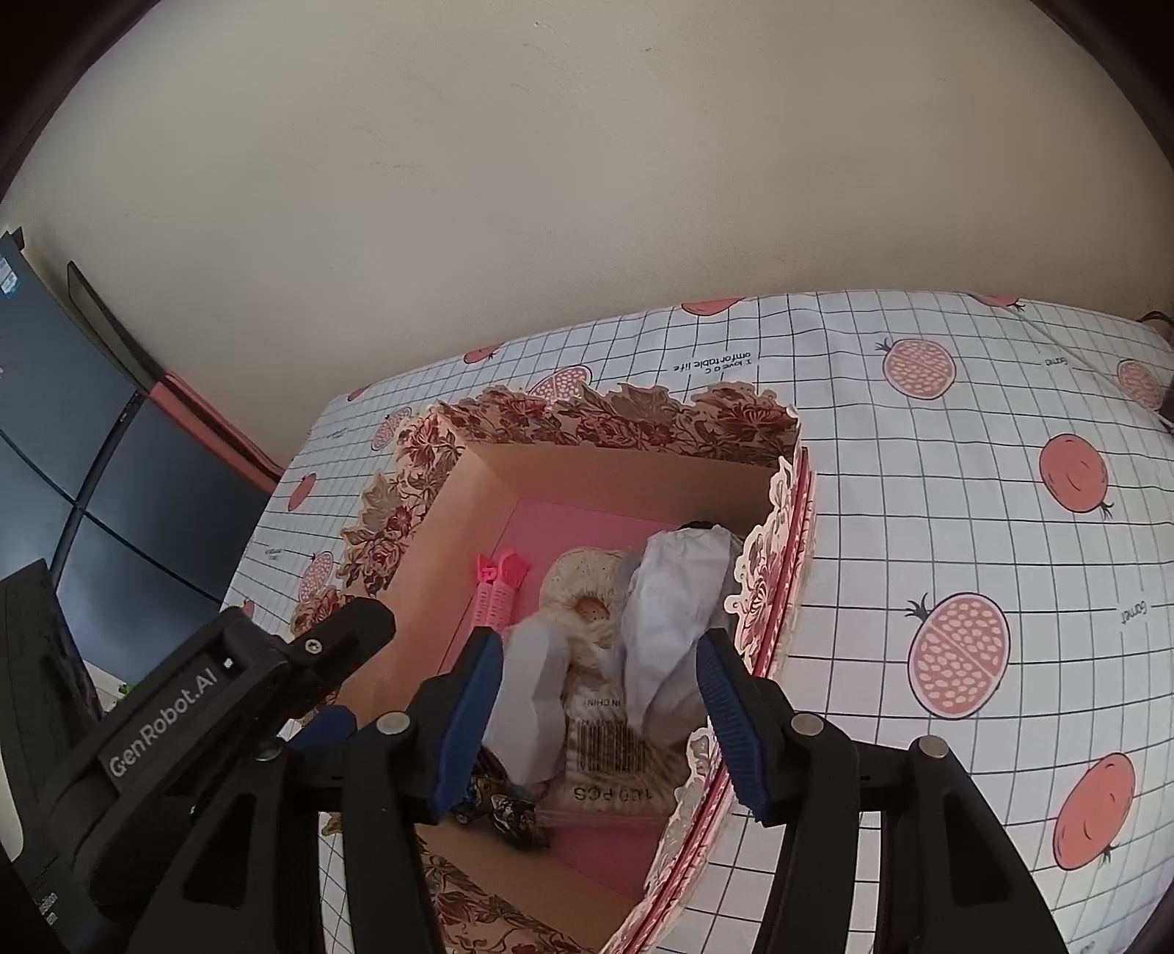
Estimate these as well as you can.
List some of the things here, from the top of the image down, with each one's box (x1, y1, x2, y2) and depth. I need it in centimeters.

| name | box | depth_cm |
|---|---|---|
| floral cardboard box | [293, 382, 812, 954] | 20.1 |
| white plastic object | [619, 527, 740, 747] | 16.7 |
| beige round object | [539, 547, 624, 619] | 25.6 |
| white plastic object | [484, 609, 581, 787] | 20.1 |
| clear plastic packet | [537, 679, 689, 828] | 18.9 |
| dark patterned cloth | [451, 747, 548, 851] | 20.7 |

